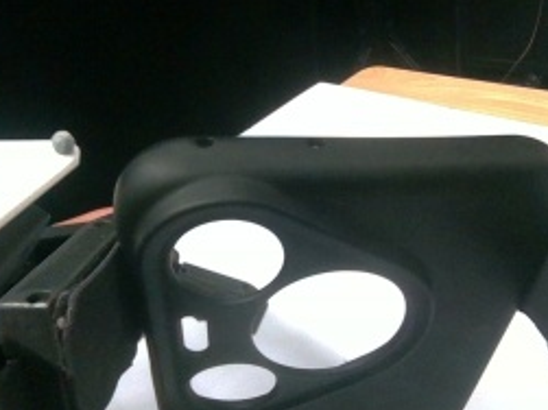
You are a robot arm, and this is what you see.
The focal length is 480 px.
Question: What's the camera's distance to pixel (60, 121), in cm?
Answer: 98.4 centimeters

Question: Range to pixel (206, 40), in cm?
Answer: 119.6 centimeters

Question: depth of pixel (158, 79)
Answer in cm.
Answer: 112.5 centimeters

